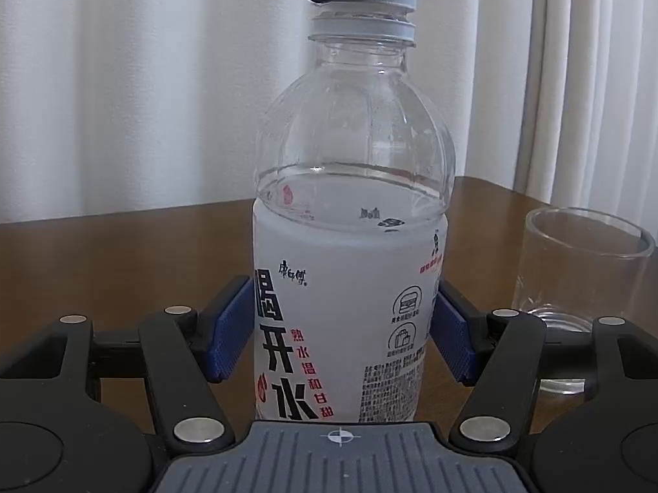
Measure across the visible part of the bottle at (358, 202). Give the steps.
Real size ≈ 4.9 cm
Opposite edges: (257, 198), (446, 206)
Size in pixels = sqrt((446 - 257)^2 + (206 - 198)^2) = 189 px
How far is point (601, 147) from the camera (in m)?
0.717
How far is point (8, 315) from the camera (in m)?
0.258
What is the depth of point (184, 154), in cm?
49.4
